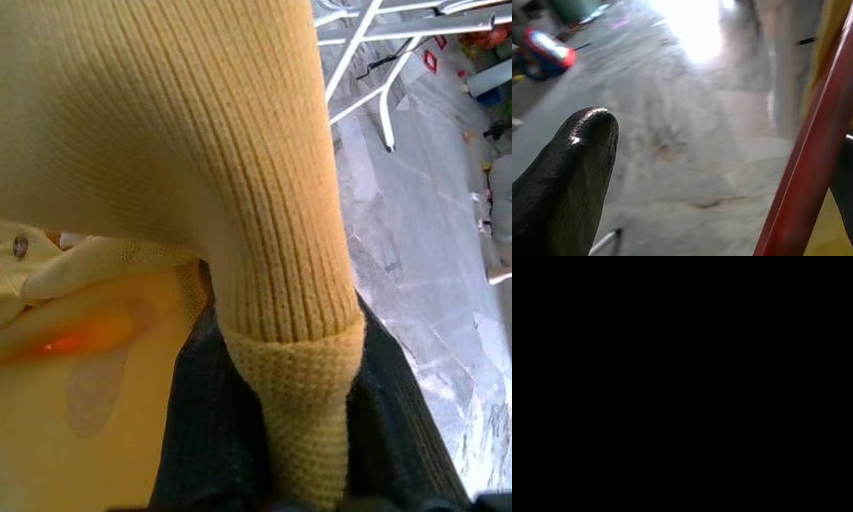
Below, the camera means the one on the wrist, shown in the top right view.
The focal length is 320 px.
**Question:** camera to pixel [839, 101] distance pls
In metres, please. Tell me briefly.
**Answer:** It's 0.077 metres away.

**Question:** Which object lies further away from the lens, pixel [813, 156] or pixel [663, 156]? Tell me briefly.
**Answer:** Pixel [663, 156], by depth.

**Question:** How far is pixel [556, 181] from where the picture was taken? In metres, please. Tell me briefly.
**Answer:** Looks like 0.064 metres.

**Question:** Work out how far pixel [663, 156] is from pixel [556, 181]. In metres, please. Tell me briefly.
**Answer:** Estimated: 1.080 metres.

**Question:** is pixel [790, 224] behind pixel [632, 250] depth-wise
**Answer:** no

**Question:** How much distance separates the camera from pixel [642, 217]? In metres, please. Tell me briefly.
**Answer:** Depth: 0.994 metres.

